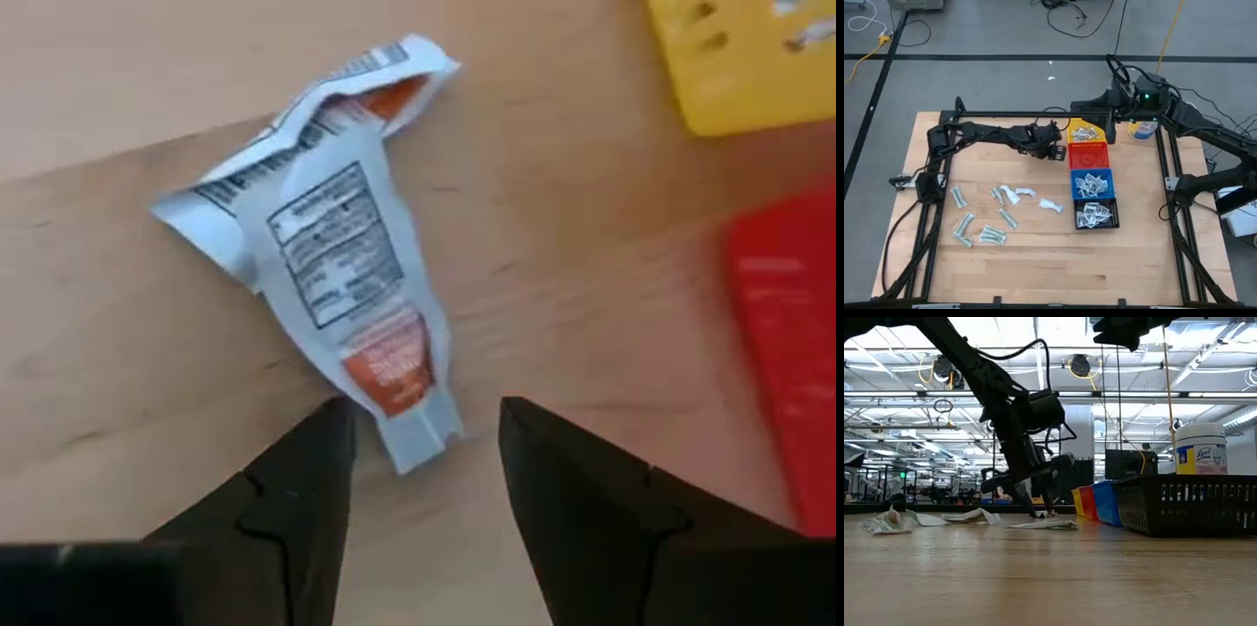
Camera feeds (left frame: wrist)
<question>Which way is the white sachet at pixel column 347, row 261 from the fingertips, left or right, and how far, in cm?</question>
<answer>Left by 1.4 cm.</answer>
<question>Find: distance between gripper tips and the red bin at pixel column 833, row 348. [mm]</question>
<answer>82 mm.</answer>
